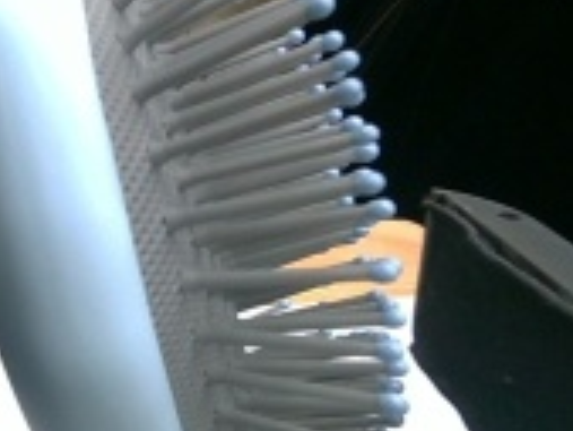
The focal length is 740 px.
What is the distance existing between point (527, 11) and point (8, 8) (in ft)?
4.96

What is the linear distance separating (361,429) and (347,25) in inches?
53.80

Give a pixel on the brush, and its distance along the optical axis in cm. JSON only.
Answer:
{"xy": [79, 266], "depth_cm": 6.6}

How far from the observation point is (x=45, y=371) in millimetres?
68

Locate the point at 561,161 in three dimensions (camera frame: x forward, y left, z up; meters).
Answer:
(1.403, -0.458, 0.095)

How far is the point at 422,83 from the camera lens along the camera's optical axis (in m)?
1.49

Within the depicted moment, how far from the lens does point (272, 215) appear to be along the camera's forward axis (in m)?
0.07

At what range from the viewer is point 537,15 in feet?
4.74

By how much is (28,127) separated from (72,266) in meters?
0.01

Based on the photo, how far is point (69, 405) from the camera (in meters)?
0.07

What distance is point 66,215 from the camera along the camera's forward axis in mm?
65

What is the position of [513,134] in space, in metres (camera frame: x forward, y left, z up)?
(1.468, -0.400, 0.151)

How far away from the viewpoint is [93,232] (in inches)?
2.62

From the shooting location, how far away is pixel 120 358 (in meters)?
0.07
